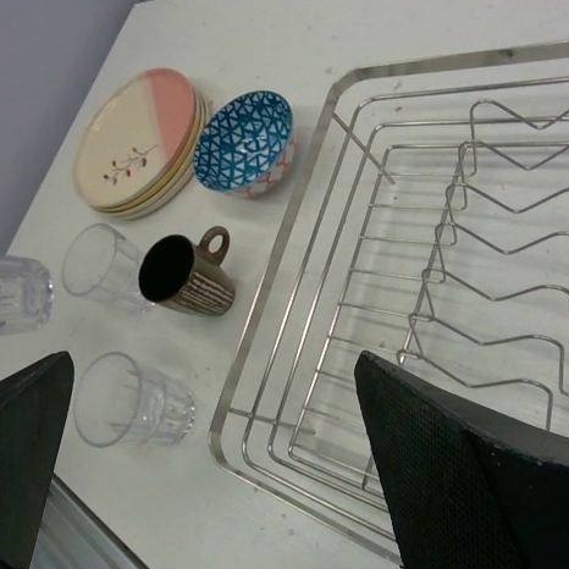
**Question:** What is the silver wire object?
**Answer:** A dish rack

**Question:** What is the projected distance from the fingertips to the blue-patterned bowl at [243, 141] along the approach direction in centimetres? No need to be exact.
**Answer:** I'd say 38 centimeters.

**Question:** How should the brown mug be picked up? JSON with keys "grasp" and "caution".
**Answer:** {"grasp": "pinch the handle or the rim wall", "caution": "grip gently and avoid knocking the nearby glass"}

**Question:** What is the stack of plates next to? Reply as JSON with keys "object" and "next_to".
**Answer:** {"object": "stack of plates", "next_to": "patterned bowl"}

